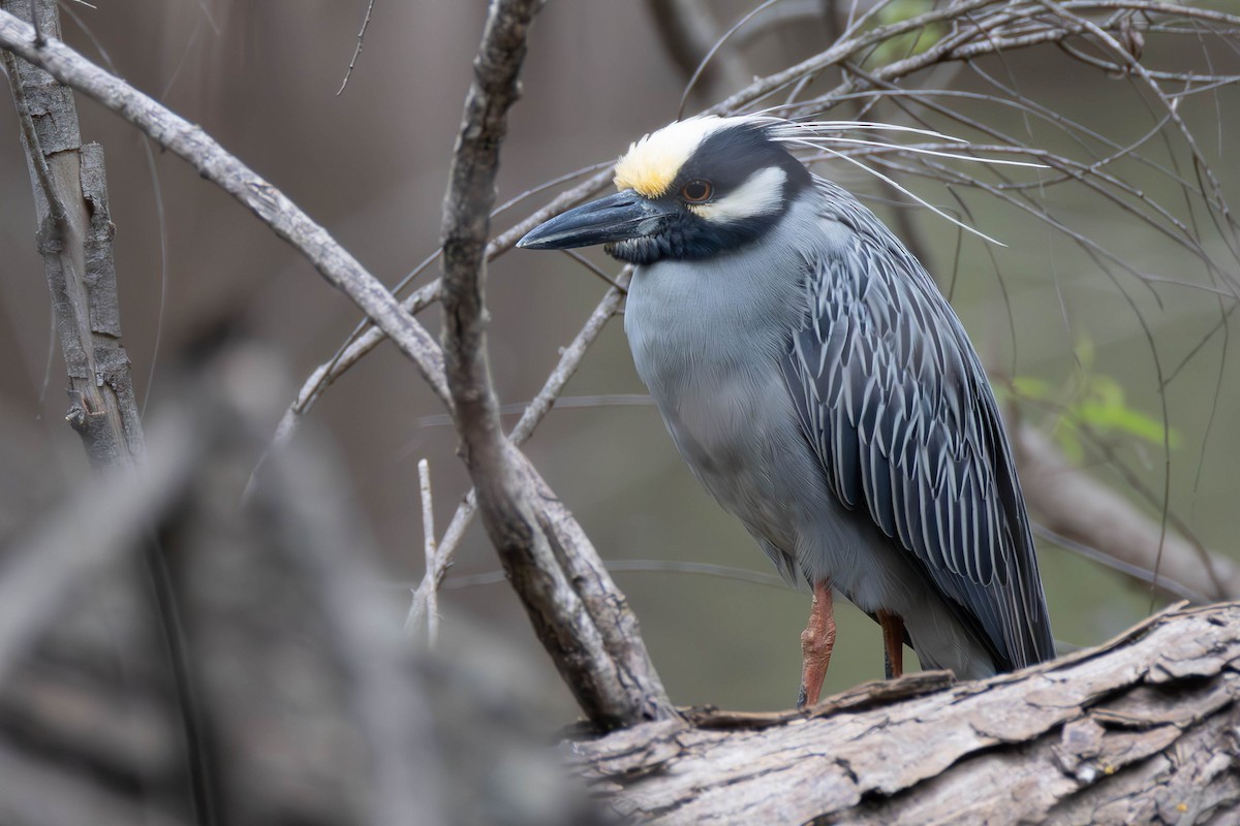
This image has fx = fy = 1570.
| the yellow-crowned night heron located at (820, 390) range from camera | 82.7 cm |
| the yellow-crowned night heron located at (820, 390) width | 16.1 cm |
